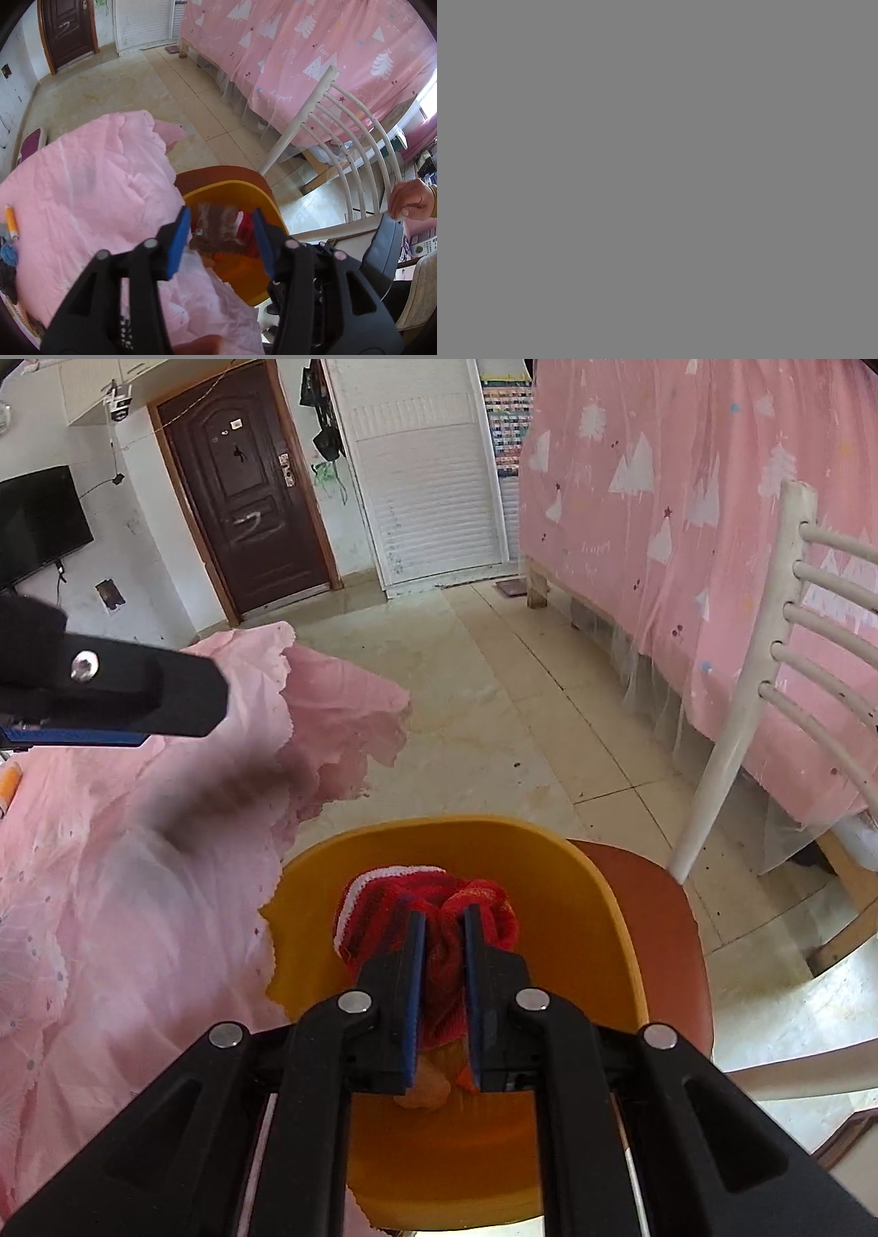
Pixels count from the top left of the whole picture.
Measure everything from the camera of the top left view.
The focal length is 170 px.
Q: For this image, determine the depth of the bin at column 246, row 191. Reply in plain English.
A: 330 mm from the camera.
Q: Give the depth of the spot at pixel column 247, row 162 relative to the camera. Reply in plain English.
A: 1134 mm or so.
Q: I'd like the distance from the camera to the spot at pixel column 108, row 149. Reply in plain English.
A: Depth: 164 mm.
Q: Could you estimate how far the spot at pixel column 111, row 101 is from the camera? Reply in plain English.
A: Somewhere near 1165 mm.
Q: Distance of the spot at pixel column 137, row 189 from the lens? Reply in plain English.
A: I'd estimate 156 mm.
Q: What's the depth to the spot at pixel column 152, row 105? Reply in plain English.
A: 1217 mm or so.
